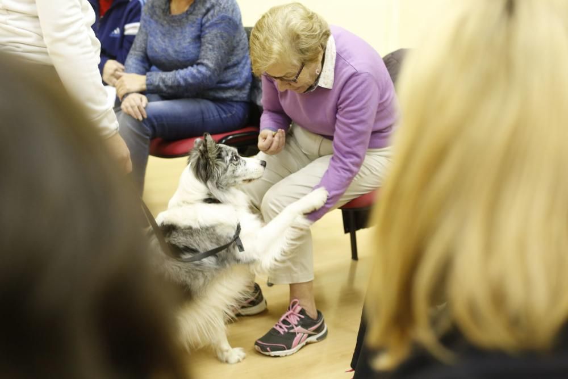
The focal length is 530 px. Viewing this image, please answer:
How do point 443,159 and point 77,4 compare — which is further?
point 77,4

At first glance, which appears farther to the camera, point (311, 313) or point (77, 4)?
point (311, 313)

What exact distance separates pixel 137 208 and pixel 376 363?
1.36 ft

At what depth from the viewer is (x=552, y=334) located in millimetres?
567

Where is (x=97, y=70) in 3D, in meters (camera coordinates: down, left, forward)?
(-0.37, 0.59, 1.67)

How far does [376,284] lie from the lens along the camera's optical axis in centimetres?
69

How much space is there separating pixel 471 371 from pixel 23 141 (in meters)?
0.50

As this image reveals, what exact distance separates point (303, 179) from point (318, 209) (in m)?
0.14

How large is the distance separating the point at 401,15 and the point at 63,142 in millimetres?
4534

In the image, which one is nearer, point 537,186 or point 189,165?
point 537,186

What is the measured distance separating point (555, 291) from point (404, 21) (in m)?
4.34

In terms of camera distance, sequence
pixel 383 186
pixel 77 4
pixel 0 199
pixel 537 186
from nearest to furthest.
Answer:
pixel 0 199 → pixel 537 186 → pixel 383 186 → pixel 77 4

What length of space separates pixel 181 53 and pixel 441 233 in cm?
218

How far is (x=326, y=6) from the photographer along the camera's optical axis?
438 cm

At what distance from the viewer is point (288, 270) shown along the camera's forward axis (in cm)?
209

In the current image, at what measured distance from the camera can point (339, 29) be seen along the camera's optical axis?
200cm

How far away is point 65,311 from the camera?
0.44 m

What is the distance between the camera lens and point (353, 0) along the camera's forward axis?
14.6ft

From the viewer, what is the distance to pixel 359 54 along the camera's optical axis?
191cm

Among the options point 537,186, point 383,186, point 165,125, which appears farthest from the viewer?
point 165,125

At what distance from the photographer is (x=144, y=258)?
475 millimetres

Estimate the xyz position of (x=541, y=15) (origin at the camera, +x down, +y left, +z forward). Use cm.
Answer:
(-18, -27, 56)

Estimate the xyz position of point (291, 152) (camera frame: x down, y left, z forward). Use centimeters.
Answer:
(-16, -3, 224)
